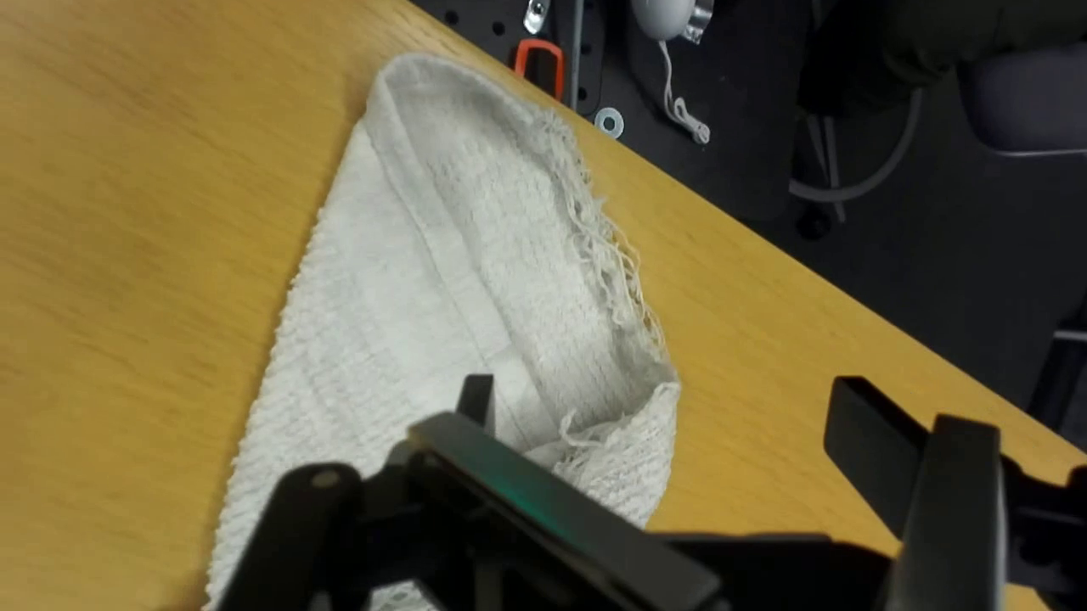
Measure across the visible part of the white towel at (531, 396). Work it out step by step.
Physical size: about 15.1 cm
Edge pixels: (280, 317), (674, 442)
Size in pixels = sqrt((674 - 280)^2 + (442 - 317)^2) = 413 px
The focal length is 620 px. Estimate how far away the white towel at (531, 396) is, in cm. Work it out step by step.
Distance from the camera = focal length * physical size / size in pixels = 620 * 15.1 / 413 = 22.7 cm
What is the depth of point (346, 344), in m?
0.22
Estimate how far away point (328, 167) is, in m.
0.22
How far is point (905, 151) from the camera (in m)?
1.46
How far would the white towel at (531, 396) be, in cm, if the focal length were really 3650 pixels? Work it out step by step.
Distance from the camera = focal length * physical size / size in pixels = 3650 * 15.1 / 413 = 133.5 cm
